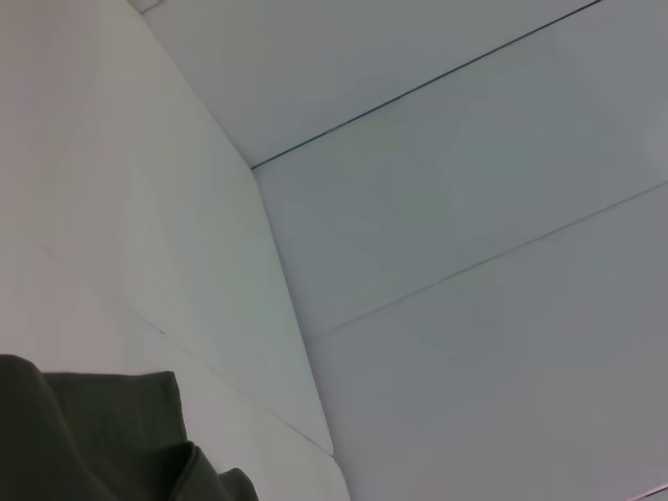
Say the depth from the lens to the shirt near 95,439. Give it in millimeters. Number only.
375
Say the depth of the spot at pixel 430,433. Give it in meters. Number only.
0.879
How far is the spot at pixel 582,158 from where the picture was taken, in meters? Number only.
0.997
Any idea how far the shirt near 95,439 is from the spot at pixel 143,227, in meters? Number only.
0.253
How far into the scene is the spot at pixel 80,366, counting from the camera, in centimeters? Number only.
39.3
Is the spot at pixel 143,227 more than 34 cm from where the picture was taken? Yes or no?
yes
